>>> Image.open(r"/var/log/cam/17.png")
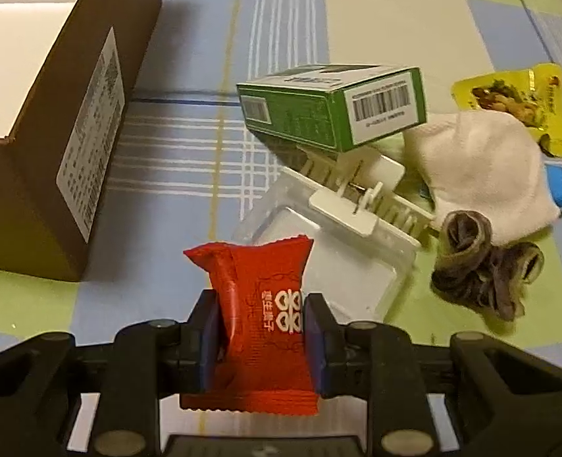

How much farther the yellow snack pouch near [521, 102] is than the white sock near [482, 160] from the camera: 7.9 centimeters.
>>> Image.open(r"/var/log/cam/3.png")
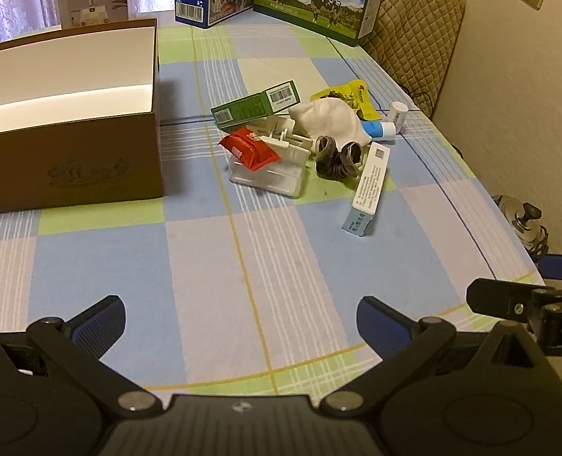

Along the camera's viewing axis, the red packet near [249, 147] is 36.2 centimeters out.
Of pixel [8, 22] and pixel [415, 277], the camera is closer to pixel [415, 277].
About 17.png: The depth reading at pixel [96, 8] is 20.2 centimeters.
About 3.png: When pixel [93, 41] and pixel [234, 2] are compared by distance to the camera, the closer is pixel [93, 41].
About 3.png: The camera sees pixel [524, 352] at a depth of 7.3 centimeters.
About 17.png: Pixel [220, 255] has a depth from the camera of 14.4 centimeters.
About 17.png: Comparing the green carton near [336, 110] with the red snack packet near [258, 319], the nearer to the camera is the red snack packet.
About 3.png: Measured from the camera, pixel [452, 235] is 40.0 centimeters away.
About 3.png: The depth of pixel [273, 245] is 35.4 centimeters.
